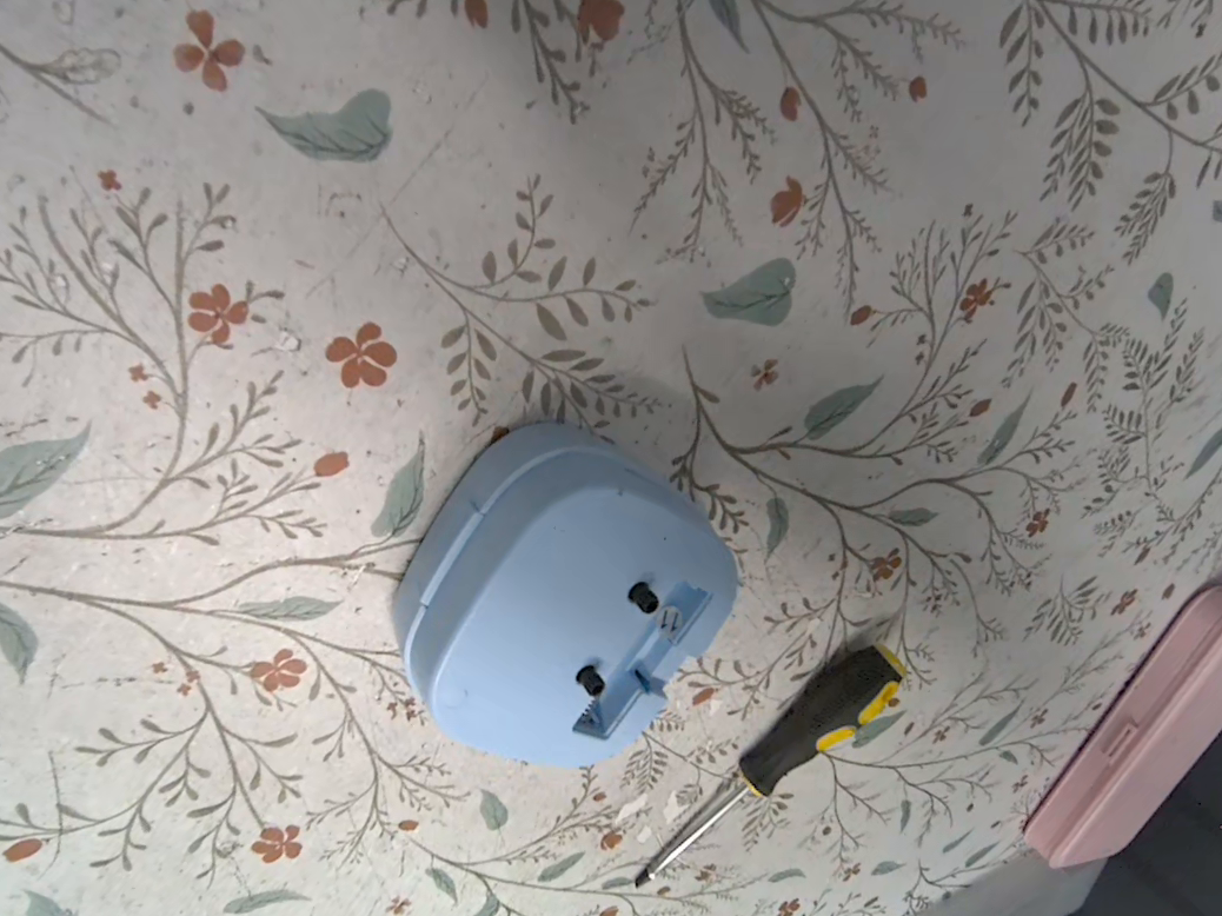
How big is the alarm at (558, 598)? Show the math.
True span ≈ 9.0 cm
Edge pixels: (455, 741), (650, 471)
Span in the image = √((650 − 455)² + (741 − 471)²) = 333 px
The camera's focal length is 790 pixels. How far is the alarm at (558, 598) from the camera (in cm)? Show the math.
Depth = focal length × true span ÷ span in the image = 790 × 9.0 ÷ 333 = 21.4 cm
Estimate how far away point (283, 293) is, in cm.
18.6
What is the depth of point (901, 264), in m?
0.253
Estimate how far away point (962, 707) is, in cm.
42.1
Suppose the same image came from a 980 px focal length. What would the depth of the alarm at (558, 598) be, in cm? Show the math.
Depth = focal length × true span ÷ span in the image = 980 × 9.0 ÷ 333 = 26.5 cm
